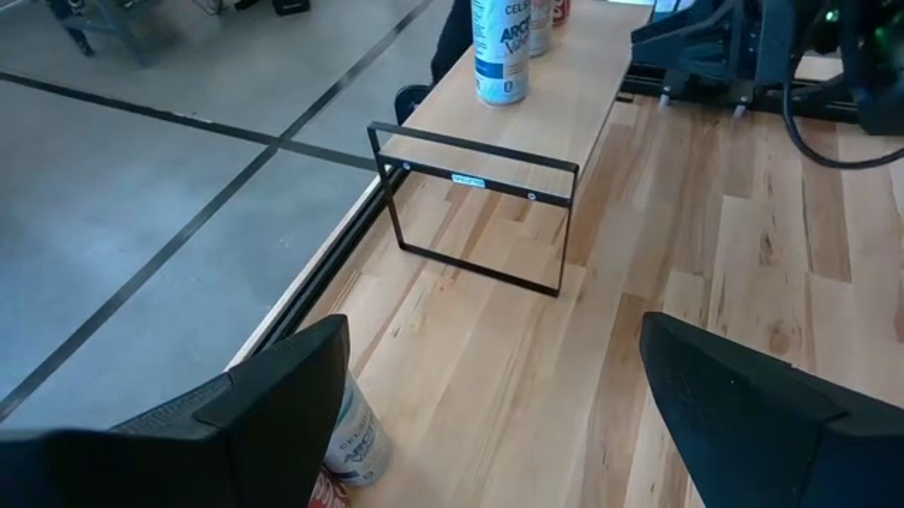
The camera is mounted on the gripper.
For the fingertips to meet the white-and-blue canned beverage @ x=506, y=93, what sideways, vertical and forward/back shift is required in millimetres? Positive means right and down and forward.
42, -54, 412
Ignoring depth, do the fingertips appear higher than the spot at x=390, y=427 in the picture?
yes
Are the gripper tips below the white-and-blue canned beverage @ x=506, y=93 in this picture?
yes
